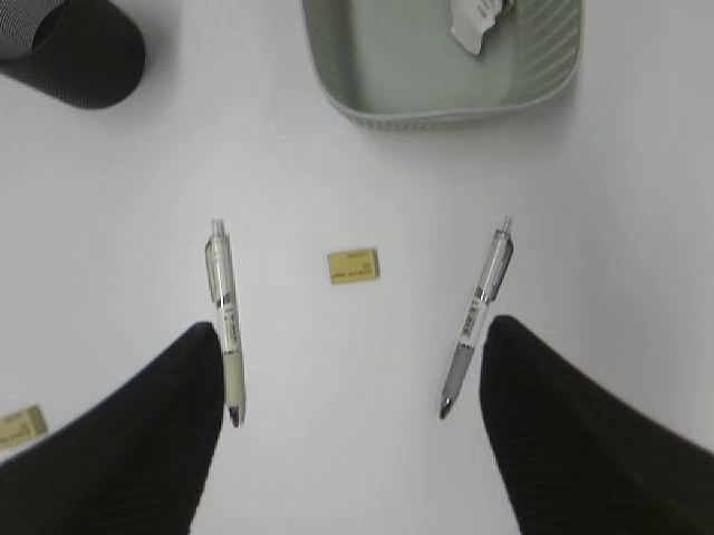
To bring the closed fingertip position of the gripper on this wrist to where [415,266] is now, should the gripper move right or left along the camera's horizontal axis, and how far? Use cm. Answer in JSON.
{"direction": "right", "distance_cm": 4.0}

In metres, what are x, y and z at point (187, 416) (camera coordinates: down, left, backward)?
(0.030, 0.031, -0.099)

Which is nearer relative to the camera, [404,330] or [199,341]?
[199,341]

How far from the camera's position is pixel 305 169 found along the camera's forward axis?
377 mm

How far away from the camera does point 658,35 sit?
1.202 ft

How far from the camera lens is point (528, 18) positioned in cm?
35.7

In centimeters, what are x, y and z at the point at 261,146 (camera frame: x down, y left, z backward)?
(-6.9, 6.7, -37.7)

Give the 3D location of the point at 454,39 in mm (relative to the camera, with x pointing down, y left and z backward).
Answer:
(-141, -65, -373)

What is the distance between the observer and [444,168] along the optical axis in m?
0.37

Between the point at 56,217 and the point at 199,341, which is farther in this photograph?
the point at 56,217

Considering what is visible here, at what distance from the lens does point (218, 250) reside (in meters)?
0.38

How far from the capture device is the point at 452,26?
371 millimetres

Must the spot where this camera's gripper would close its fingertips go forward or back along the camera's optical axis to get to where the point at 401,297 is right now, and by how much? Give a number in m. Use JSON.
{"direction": "forward", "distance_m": 0.256}

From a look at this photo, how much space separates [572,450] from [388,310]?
300 millimetres

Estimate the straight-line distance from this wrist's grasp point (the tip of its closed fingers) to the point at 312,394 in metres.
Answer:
0.27

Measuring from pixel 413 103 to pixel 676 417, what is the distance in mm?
278

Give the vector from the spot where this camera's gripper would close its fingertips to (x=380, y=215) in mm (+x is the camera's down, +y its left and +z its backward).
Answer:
(-47, -16, -255)

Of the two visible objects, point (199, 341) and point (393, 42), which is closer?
point (199, 341)

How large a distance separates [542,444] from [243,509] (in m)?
0.35

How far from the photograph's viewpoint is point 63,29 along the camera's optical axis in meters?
0.29

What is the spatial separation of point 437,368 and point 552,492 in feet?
0.97

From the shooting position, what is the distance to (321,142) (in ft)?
1.23

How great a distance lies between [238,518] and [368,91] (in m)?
0.31

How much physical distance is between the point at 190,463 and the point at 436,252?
290 mm

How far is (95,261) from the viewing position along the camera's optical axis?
382 millimetres
